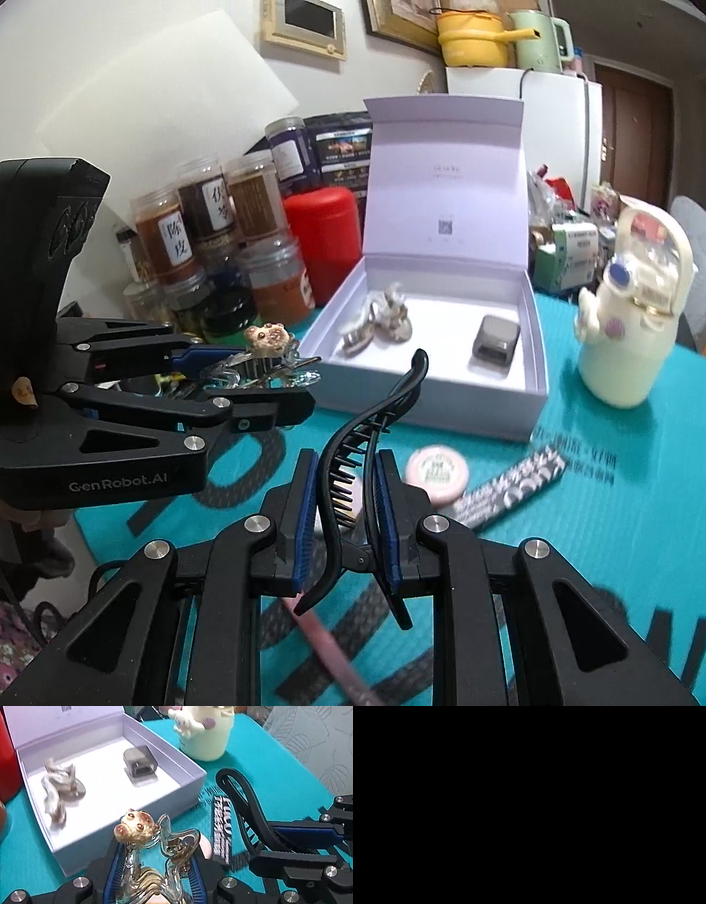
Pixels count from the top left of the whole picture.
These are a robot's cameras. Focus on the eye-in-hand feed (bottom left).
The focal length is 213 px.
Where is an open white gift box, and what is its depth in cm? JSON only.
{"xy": [181, 791], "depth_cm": 26.8}
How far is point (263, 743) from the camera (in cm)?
46.7
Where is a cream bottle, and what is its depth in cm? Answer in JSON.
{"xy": [206, 725], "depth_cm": 32.8}
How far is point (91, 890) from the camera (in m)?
0.075
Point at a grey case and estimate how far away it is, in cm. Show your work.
Location: (139, 764)
Endpoints: (135, 747), (146, 775)
Apparent span = √((146 − 135)² + (775 − 747)²) = 30 px
Actual span ≈ 5.0 cm
Distance from the camera = focal length × actual span ÷ apparent span = 213 × 5.0 ÷ 30 = 35.5 cm
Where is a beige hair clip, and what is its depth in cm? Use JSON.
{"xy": [58, 788], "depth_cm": 28.6}
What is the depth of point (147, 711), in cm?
56.7
